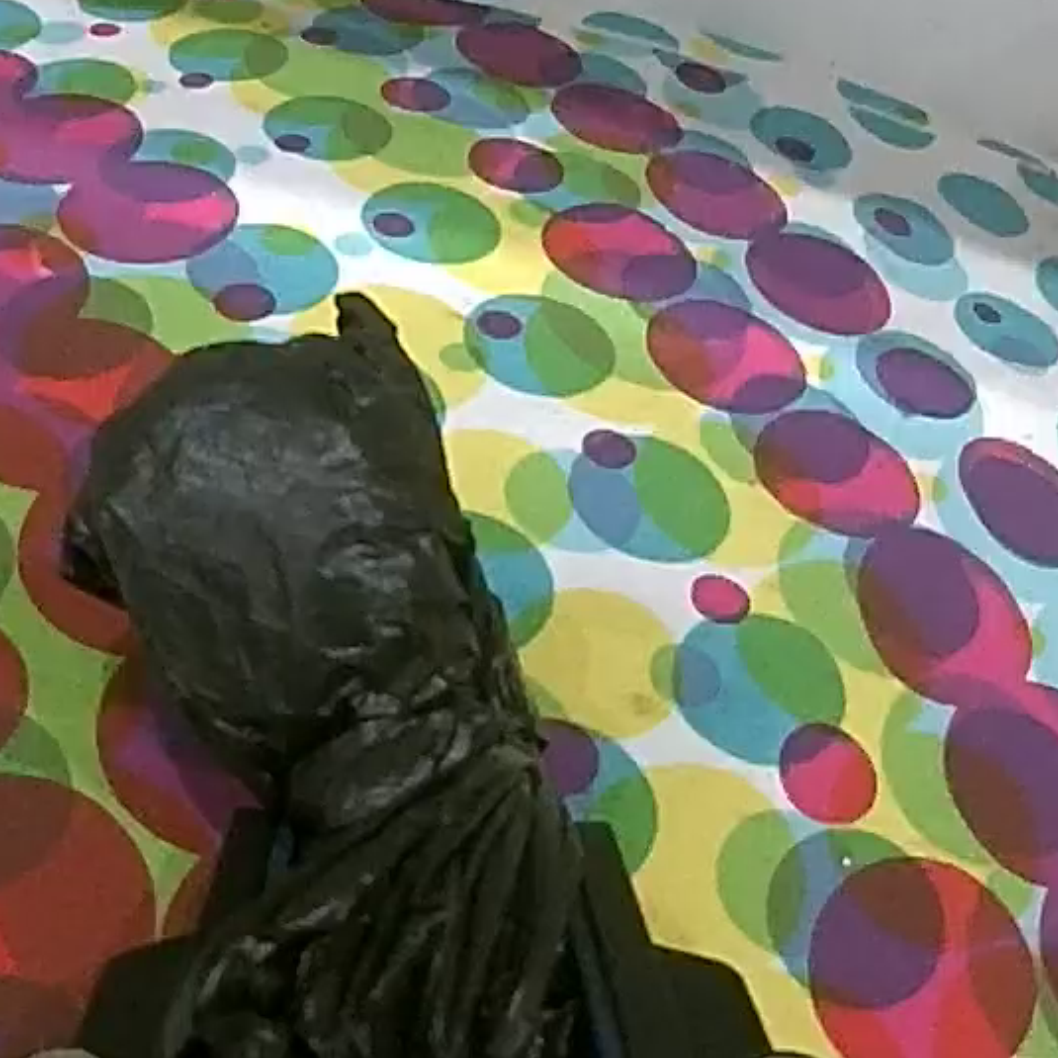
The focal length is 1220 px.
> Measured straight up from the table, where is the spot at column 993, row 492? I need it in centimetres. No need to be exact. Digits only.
0
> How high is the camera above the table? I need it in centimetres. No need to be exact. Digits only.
13
